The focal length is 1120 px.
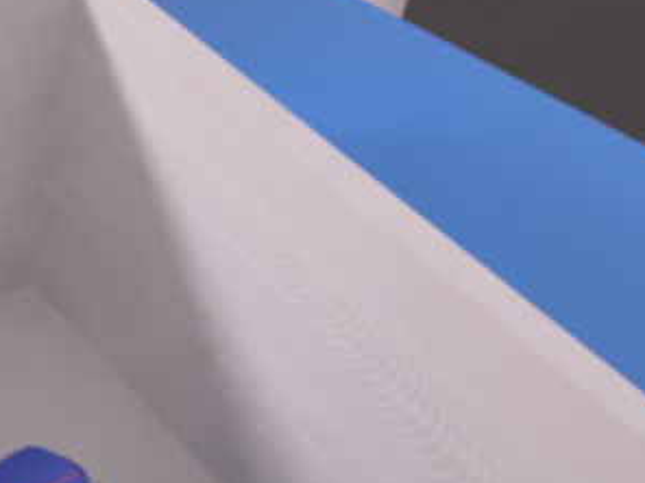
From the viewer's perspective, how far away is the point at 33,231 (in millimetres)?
500

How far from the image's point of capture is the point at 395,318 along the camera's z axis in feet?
1.18

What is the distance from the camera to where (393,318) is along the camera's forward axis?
36.1 cm

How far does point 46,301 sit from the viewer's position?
51.7cm

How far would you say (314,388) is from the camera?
0.40 meters

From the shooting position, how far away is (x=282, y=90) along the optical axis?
2.286 ft

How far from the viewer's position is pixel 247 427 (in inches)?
17.32

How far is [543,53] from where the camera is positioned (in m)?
2.27

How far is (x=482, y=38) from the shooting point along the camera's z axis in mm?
2257
